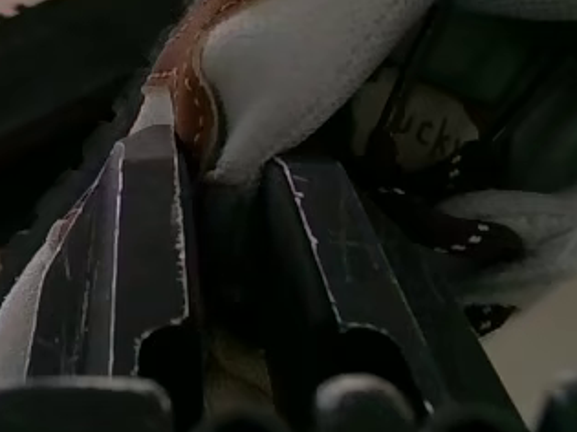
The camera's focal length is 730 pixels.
what depth is point x=482, y=295 at
Answer in a sentence.
Answer: The depth is 4.7 inches.
What's the distance from my viewpoint to point x=402, y=412? Answer in a sentence.
Answer: It's about 2.6 inches away.
Can you tell how far point x=343, y=237 is from the camera? Tell me briefly.
Answer: Looks like 3.0 inches.
Compute the depth of point x=468, y=339 in camera coordinates. Tell me briefly.
Answer: 2.8 inches.
Between point x=343, y=237 and point x=312, y=26, what's the distance? Tell me briefly.
Answer: roughly 1.2 inches
Could you estimate how far point x=431, y=339 is from the camera? Tell me briefly.
Answer: Looks like 2.7 inches.
depth check: point x=528, y=275 vs point x=312, y=26, which is farther
Tell me briefly.
Answer: Point x=528, y=275, I'd say.
Could you tell me how far apart point x=402, y=412 and point x=482, y=295 really are? Tell me briefly.
Answer: About 2.3 inches apart.
